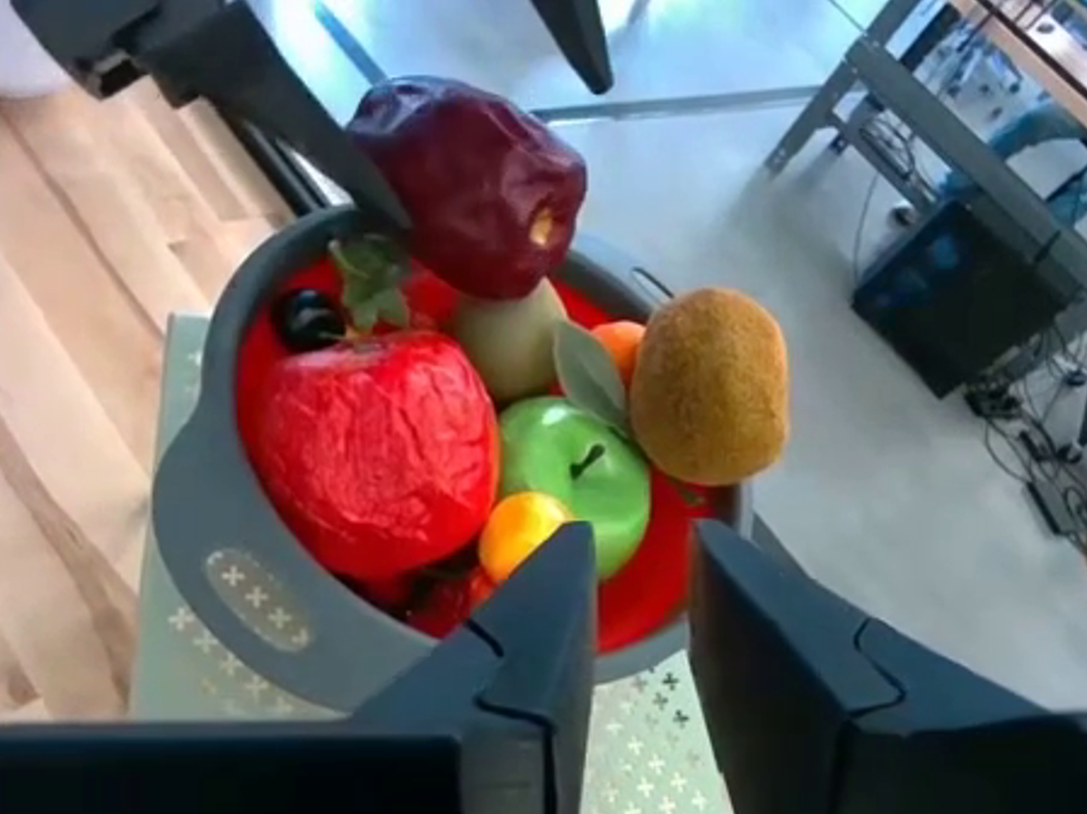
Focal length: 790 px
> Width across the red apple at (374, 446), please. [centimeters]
6.8 centimeters
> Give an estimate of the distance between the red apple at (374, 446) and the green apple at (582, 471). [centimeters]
9.0 centimeters
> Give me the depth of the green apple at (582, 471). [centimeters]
28.7 centimeters
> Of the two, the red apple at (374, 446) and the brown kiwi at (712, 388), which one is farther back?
the brown kiwi
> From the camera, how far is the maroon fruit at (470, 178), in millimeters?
242 millimeters
